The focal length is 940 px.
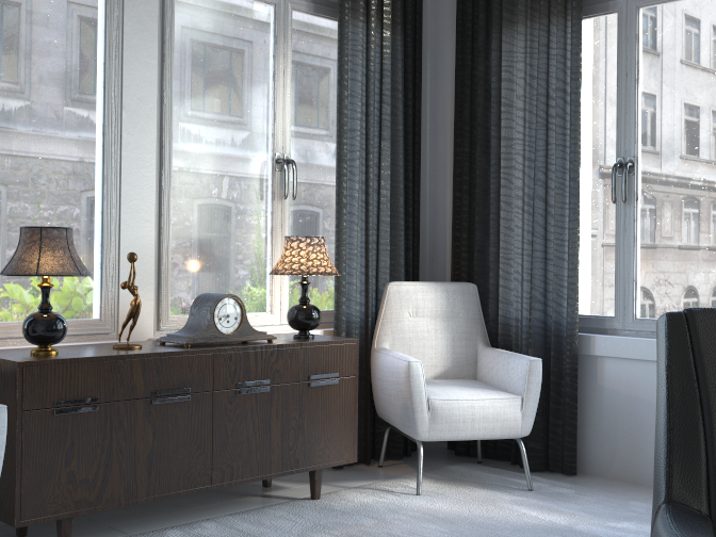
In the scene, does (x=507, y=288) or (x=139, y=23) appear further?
(x=507, y=288)

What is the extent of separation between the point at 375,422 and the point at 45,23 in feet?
7.28

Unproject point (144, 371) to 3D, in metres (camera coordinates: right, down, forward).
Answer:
(-0.68, 0.33, 3.01)

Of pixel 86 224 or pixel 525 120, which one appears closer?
pixel 86 224

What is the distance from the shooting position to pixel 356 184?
4.17 metres

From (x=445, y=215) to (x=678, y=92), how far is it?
1275 mm

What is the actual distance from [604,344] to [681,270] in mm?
445

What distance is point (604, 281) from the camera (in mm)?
4160

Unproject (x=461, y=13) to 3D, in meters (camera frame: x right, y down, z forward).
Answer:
(0.50, -1.23, 4.54)

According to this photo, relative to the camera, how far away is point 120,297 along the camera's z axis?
3.51 m

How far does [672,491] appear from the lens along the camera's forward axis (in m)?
1.98

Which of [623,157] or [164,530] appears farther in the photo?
[623,157]

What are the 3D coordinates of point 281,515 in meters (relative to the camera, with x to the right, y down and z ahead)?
(-0.27, 0.88, 3.38)

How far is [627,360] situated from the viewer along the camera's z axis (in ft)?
13.2

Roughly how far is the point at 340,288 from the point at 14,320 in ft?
4.66

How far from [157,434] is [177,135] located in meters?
1.24

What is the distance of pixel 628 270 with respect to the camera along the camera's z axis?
4052mm

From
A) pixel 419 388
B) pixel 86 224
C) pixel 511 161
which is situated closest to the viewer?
pixel 86 224

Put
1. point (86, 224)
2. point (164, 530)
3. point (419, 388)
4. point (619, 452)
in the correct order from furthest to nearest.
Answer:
point (619, 452) → point (419, 388) → point (86, 224) → point (164, 530)

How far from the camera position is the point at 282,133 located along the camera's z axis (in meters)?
4.04

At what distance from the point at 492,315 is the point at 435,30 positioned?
148 cm

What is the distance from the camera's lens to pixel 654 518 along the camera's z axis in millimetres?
2008

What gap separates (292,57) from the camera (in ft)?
13.5
